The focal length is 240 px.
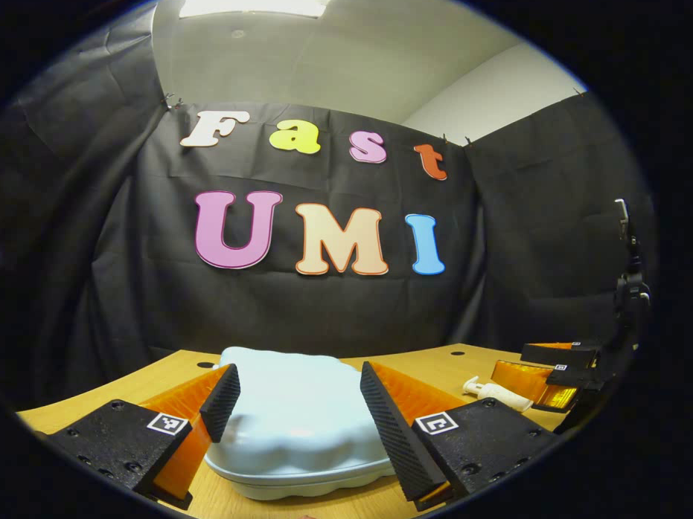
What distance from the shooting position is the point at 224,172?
29.66 inches

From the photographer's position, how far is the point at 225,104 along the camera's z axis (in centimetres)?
80.4

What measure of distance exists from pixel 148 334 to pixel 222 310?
1.095 feet

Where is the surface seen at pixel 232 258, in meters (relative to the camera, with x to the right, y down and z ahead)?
(-0.374, -0.005, 0.722)

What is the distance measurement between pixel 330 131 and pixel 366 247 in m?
0.611

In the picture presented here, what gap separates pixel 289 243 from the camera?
78.5 centimetres

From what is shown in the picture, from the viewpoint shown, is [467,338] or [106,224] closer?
[106,224]

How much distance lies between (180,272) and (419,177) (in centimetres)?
105.3

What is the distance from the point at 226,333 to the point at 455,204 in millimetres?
1116

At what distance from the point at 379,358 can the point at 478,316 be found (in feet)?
1.679

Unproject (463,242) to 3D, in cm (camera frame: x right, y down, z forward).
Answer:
(53.1, -8.5, 98.0)

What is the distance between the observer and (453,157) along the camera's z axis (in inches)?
41.57

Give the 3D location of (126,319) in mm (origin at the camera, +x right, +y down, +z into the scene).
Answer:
(-776, 250, 554)

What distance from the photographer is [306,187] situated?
0.834 meters

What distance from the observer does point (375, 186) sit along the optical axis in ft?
2.988

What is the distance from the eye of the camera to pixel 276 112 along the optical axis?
2.836 feet

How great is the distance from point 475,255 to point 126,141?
1.639 m

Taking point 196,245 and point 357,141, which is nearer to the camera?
point 196,245

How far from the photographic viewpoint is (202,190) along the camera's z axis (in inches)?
28.39

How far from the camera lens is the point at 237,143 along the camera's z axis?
0.782 m
